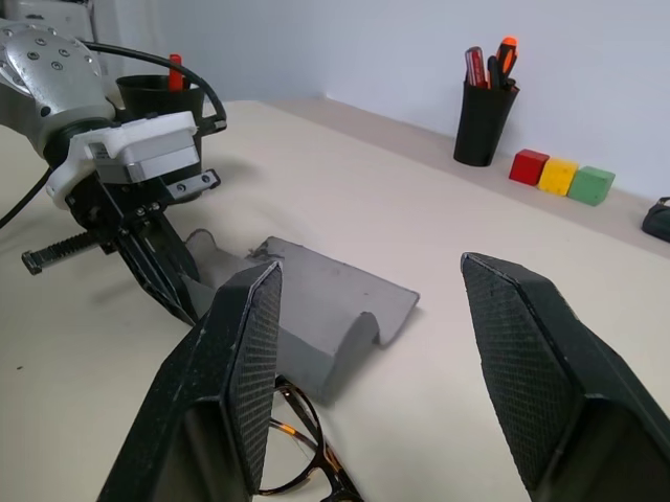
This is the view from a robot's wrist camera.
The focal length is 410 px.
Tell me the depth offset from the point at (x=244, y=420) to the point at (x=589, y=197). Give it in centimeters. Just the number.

47.8

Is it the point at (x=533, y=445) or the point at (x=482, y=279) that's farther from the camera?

point at (x=482, y=279)

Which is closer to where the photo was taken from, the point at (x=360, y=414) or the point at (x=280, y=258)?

point at (x=360, y=414)

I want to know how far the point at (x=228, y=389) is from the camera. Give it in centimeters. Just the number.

6.1

